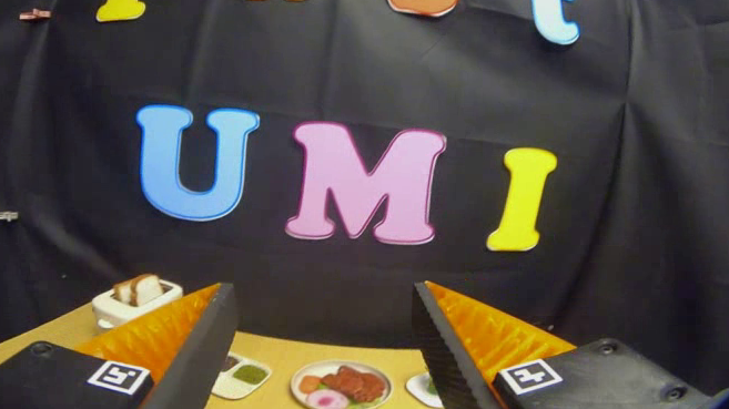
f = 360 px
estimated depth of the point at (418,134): 782 millimeters
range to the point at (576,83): 773 millimeters
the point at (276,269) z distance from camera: 852 millimeters
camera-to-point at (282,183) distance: 804 millimeters
